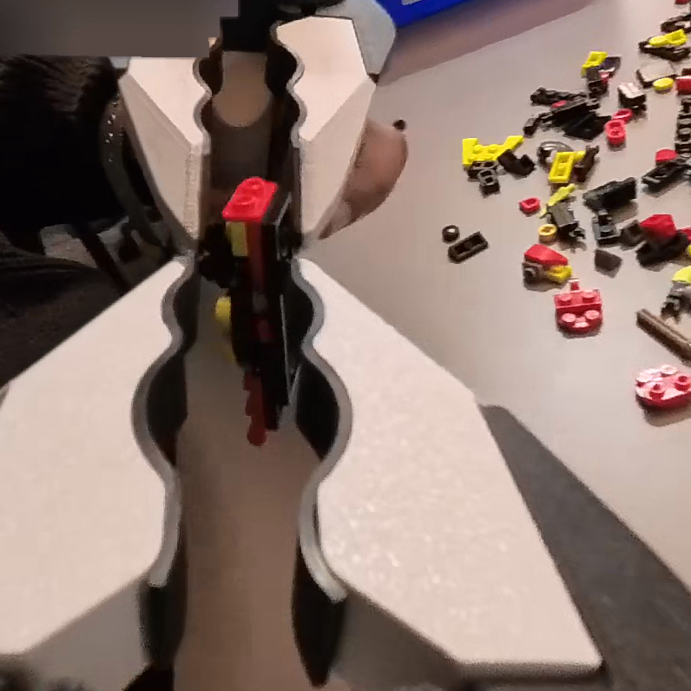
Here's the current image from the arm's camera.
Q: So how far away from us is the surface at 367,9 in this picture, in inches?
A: 9.2 inches.
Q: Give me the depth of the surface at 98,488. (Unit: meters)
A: 0.078 meters.
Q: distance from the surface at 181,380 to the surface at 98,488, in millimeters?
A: 29 millimeters.
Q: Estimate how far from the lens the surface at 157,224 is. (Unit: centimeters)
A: 34.2 centimeters.
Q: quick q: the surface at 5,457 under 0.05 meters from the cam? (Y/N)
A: N.
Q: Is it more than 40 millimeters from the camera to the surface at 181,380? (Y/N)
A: Y.
